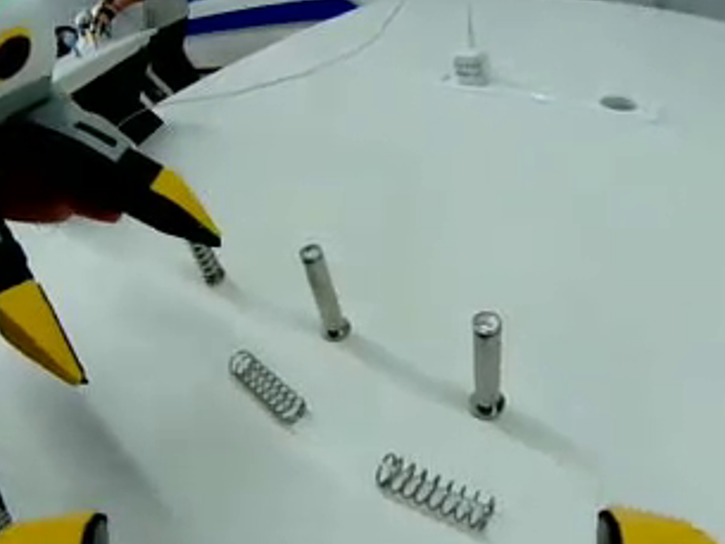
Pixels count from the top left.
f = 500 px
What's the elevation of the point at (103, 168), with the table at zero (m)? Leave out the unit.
0.126
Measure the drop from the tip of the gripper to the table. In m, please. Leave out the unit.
0.075
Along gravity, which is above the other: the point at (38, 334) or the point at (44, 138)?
point at (44, 138)
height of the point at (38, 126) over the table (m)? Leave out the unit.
0.161
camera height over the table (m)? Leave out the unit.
0.202
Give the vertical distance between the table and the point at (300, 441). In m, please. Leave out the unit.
0.000
